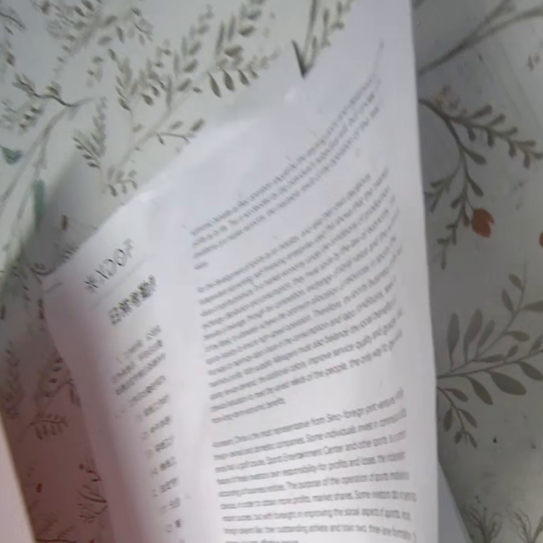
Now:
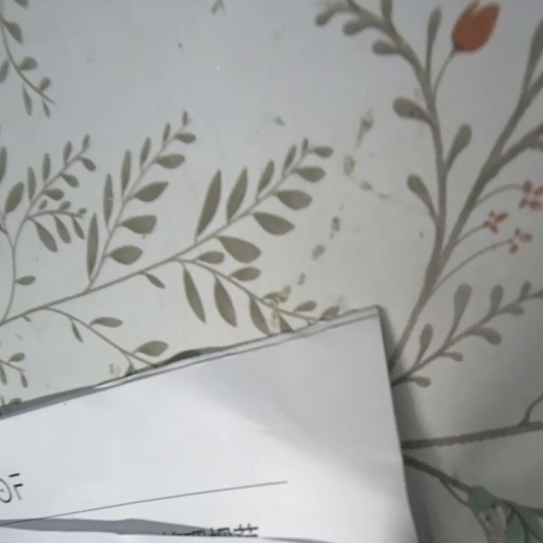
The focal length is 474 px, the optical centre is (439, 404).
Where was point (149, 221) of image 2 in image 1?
[193, 59]
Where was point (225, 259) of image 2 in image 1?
[226, 56]
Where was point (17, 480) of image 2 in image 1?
[129, 245]
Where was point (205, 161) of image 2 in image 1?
[216, 17]
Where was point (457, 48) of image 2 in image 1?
out of view
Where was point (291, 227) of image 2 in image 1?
[253, 25]
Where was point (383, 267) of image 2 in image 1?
[292, 18]
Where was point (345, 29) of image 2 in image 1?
out of view
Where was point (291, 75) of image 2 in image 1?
out of view
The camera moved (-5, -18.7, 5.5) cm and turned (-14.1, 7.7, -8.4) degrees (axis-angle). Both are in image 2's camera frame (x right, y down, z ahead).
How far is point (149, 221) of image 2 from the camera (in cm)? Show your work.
In image 1: (193, 59)
Lens distortion: small, but non-square pixels can throw off triangulation
Estimated depth ≈ 11.6 cm
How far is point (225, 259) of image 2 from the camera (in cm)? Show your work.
In image 1: (226, 56)
Lens distortion: small, but non-square pixels can throw off triangulation
Estimated depth ≈ 11.1 cm
